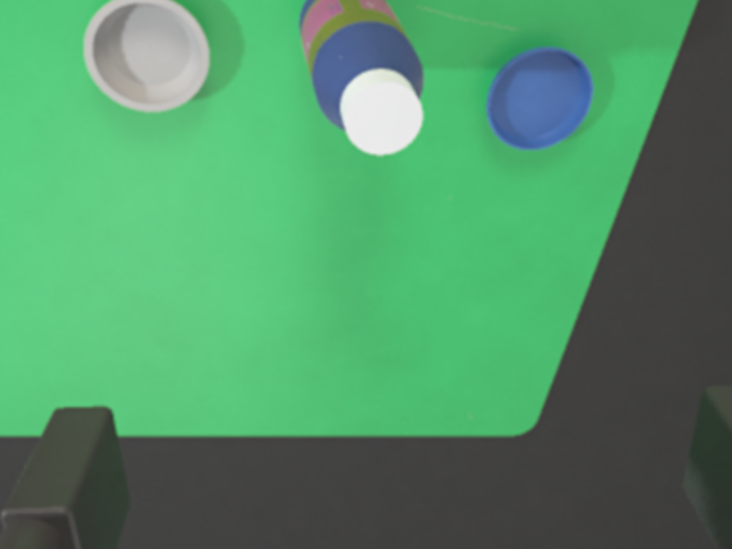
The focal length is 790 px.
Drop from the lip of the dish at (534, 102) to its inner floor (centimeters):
0.8
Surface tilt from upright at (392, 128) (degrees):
90
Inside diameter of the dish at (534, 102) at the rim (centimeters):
5.5
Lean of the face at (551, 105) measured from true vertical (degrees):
90
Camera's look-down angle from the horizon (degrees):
53
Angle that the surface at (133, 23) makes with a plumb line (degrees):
90
